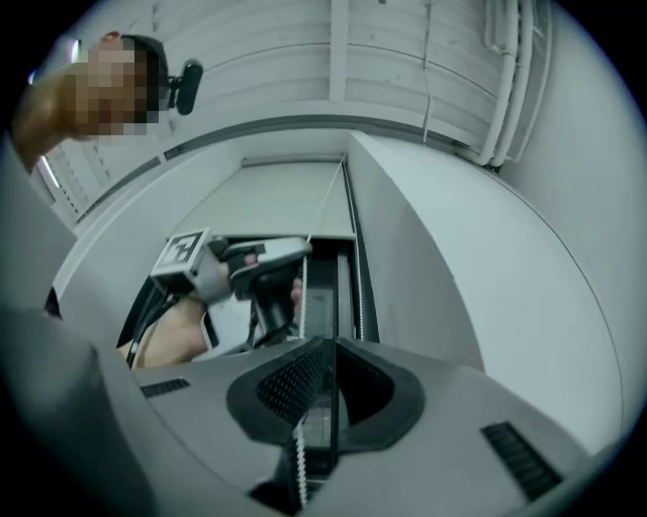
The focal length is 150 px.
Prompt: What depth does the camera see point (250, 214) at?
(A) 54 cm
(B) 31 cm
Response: (A) 54 cm

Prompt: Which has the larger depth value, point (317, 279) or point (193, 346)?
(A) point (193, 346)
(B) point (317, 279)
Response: (B) point (317, 279)

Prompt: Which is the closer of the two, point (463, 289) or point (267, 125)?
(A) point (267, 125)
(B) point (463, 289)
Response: (B) point (463, 289)

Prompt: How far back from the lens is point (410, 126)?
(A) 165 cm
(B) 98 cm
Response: (B) 98 cm

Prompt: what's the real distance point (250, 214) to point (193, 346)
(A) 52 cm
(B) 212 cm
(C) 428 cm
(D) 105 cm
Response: (A) 52 cm

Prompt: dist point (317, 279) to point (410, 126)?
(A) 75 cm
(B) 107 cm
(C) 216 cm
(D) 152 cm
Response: (D) 152 cm

